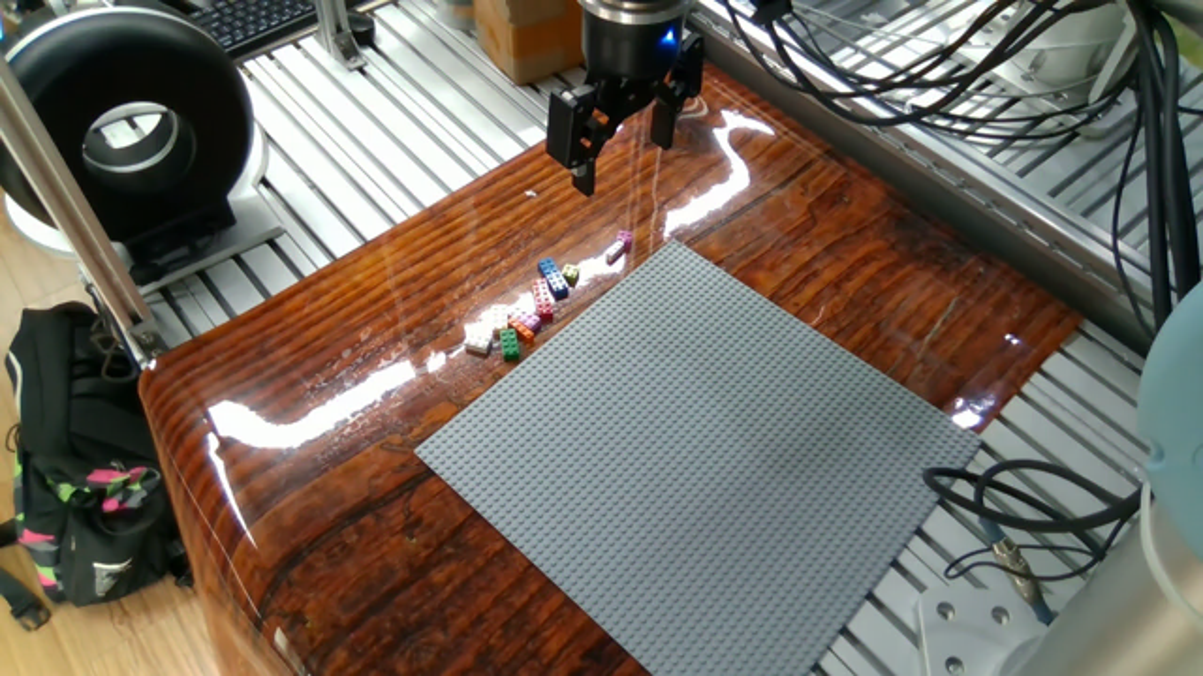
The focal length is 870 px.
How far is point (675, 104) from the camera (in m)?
0.719
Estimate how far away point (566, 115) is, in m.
0.641
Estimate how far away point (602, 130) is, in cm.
66.8
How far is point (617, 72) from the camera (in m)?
0.645
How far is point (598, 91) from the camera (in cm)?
64.6
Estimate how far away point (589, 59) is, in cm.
63.9
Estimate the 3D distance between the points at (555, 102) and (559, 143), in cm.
3.7
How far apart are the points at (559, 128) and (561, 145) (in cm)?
1.8
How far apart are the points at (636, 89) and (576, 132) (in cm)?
5.7
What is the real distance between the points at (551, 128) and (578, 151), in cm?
2.8
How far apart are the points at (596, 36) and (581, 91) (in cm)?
4.1
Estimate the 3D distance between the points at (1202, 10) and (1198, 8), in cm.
0.2
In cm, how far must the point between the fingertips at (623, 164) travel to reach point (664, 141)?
4.3
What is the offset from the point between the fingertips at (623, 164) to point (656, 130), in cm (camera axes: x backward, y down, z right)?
-1.1, -3.1, 3.0
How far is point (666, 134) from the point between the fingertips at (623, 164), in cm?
4.6
